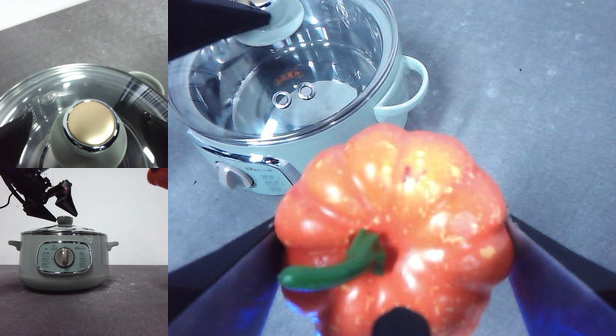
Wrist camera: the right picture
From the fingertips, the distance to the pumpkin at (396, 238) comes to 3.3 cm.
